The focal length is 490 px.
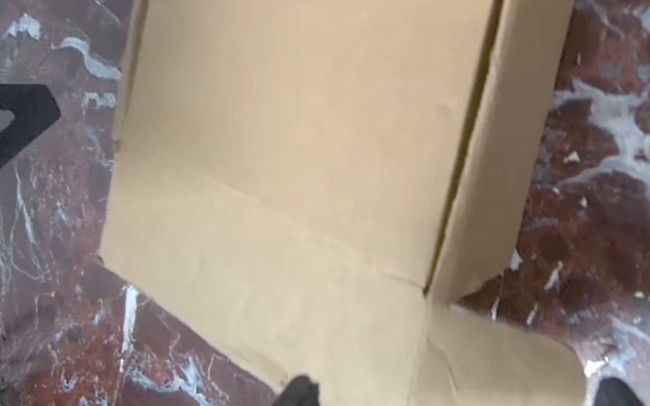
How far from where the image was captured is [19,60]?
1.309 feet

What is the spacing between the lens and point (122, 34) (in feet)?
1.027

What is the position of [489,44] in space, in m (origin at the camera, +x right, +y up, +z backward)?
(0.040, 0.036, -0.112)

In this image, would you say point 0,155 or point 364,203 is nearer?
point 364,203

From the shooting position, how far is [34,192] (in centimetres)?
38.7

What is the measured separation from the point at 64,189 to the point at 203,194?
21.1 cm

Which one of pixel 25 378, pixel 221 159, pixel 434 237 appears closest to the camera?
pixel 434 237

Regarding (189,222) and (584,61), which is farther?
(189,222)

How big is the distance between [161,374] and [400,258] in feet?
0.669

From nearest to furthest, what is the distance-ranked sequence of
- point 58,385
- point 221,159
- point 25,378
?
point 221,159
point 58,385
point 25,378

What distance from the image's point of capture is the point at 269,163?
0.163 m

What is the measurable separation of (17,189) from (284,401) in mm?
367

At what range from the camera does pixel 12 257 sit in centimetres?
40.8

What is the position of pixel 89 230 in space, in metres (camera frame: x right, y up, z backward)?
(-0.131, -0.011, -0.342)

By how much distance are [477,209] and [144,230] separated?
13.1 cm

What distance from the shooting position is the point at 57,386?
14.62 inches

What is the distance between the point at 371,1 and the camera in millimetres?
133

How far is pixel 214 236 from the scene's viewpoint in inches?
7.16

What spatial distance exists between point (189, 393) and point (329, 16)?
20.4 cm

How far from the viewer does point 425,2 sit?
0.398 feet

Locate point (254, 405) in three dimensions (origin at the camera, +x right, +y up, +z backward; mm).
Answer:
(-27, -82, -253)

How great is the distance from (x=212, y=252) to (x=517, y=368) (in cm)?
10.4
